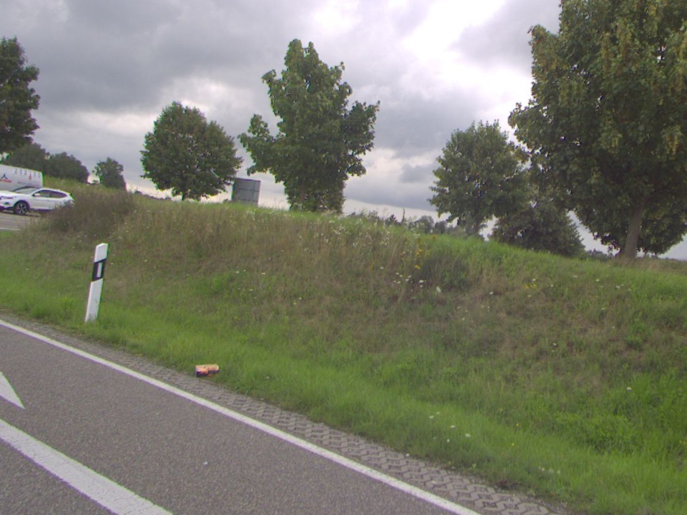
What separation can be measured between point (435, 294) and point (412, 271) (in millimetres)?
766

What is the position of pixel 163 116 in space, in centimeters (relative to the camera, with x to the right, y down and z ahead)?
(-1669, -1282, 6383)

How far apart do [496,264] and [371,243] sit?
2.72 m

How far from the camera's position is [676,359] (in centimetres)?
638

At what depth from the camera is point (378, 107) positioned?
876 inches

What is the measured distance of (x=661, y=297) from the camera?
758 centimetres

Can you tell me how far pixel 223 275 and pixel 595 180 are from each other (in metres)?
10.2

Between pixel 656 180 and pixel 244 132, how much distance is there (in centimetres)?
1265

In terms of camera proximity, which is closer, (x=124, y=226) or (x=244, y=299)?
(x=244, y=299)

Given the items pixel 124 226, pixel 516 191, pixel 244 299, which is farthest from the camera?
pixel 516 191

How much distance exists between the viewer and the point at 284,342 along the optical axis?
9.12m

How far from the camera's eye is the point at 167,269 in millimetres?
13054

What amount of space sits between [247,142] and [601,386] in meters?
16.5

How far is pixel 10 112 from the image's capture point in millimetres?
50063

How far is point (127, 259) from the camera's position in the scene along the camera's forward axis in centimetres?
1399

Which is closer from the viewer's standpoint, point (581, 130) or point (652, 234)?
point (581, 130)

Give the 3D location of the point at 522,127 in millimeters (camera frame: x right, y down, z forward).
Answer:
(5710, -3991, 19920)

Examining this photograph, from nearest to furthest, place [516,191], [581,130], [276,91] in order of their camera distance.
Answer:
1. [581,130]
2. [276,91]
3. [516,191]

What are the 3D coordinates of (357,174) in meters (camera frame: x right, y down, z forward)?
(0.54, -2.77, 22.45)

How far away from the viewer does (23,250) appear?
15.9 meters

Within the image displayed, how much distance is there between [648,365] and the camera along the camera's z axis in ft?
21.4

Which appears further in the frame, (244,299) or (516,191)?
(516,191)

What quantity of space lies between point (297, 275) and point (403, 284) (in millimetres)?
2201
